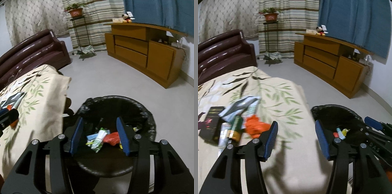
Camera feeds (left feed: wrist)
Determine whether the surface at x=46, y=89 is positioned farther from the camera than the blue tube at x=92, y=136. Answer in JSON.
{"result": false}
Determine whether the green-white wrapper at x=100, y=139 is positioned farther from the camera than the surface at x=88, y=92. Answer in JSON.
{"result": false}
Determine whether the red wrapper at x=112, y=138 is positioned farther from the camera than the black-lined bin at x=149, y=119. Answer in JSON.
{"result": true}
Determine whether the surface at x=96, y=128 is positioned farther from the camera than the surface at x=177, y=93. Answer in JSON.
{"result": false}
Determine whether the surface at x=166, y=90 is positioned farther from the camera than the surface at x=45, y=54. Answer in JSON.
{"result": false}
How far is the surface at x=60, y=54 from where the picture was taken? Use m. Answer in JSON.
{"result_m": 1.576}
